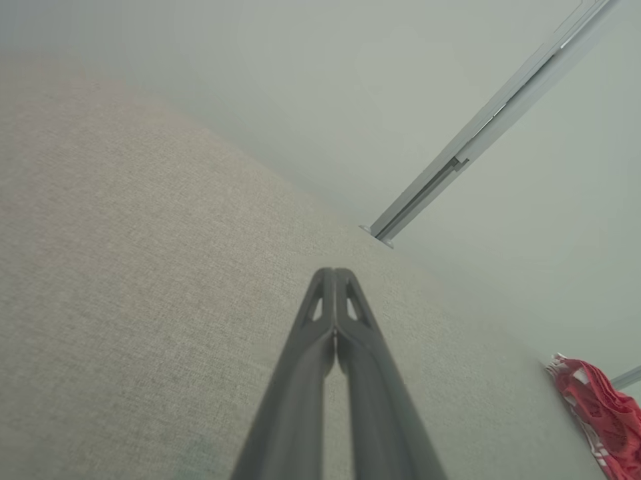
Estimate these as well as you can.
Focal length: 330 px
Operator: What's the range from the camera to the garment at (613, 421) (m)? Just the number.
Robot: 0.383
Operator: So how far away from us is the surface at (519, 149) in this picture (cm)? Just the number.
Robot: 67.6
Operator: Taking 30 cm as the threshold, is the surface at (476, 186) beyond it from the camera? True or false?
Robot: True.
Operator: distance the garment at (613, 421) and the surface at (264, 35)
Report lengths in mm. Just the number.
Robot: 799
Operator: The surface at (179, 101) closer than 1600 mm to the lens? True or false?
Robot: True.
